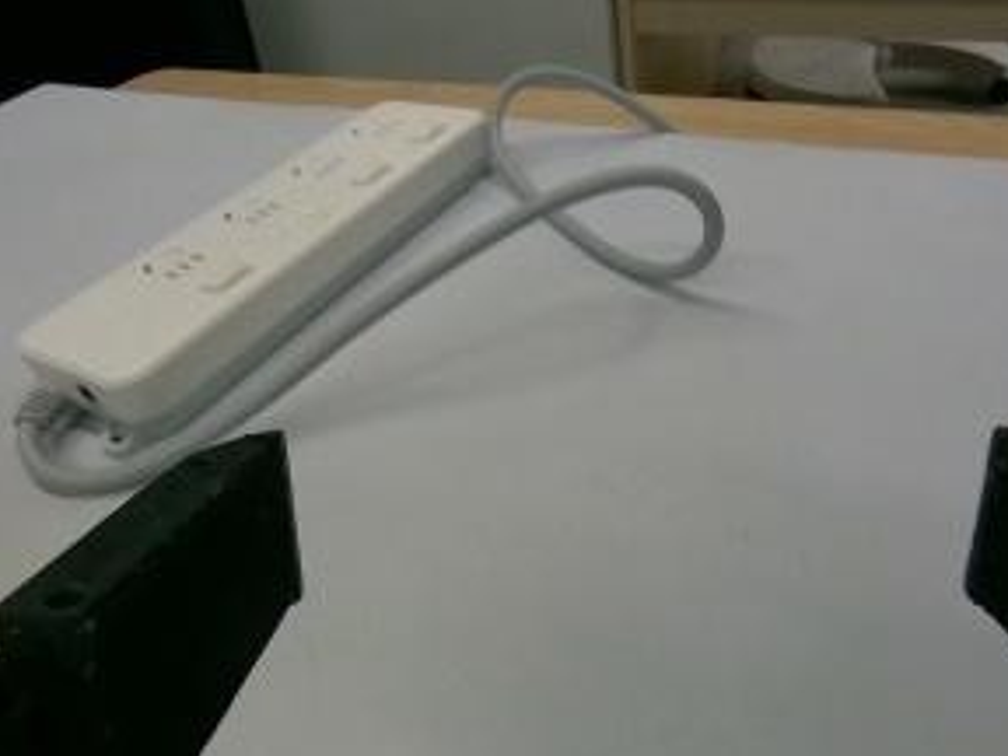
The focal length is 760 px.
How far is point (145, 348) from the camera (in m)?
0.252
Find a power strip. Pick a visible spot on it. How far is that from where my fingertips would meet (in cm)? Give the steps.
Where the fingertips would meet: pixel (625, 453), depth ≈ 11.2 cm
Power strip: pixel (152, 341), depth ≈ 25.5 cm
Ahead = object depth − fingertip depth = 25.5 − 11.2 = 14.3 cm
Right of the fingertips ≈ -14.8 cm
Down from the fingertips ≈ -2.9 cm
Distance = √(ahead² + right² + down²) = √(14.3² + (-14.8)² + (-2.9)²) = 20.8 cm
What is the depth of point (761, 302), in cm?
27.9
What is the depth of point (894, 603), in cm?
18.4
